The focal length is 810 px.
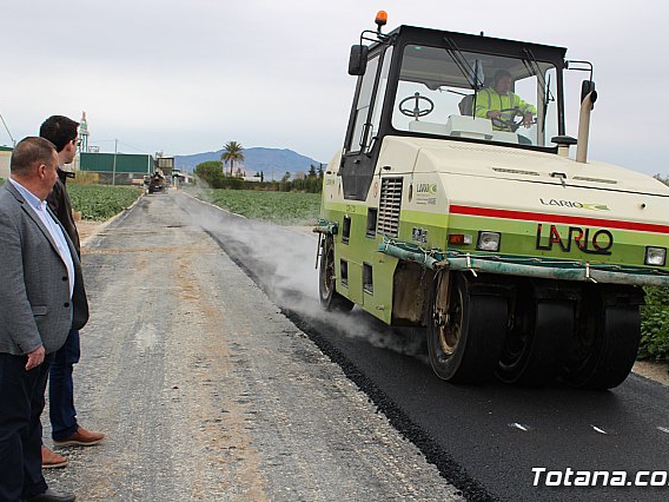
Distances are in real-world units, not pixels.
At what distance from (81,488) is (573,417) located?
340cm

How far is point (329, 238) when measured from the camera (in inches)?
398

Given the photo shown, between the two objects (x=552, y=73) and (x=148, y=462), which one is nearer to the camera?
(x=148, y=462)

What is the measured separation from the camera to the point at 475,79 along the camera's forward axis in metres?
7.78

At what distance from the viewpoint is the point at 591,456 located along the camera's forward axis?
195 inches

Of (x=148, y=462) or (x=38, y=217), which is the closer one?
(x=38, y=217)

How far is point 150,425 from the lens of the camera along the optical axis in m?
5.21

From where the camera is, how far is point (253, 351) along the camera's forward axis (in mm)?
7490

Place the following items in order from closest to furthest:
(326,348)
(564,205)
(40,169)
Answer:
(40,169)
(564,205)
(326,348)

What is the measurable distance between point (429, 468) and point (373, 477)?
36 centimetres

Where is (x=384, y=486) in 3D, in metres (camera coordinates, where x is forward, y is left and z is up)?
(4.30, -0.27, -1.25)

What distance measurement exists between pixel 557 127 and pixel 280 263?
827 cm

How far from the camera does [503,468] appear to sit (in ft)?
15.2

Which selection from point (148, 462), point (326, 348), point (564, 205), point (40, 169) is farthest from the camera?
point (326, 348)

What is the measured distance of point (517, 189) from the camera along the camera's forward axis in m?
5.93

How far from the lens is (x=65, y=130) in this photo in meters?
4.50

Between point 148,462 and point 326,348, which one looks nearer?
point 148,462

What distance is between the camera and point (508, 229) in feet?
18.8

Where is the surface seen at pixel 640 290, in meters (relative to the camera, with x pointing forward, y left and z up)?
(6.22, -2.35, -0.30)

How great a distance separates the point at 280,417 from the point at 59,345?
2010mm

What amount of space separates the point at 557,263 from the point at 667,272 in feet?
2.92

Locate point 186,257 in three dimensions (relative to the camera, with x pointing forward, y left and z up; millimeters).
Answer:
(16226, 2975, -130)

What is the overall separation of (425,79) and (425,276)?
2.02 m
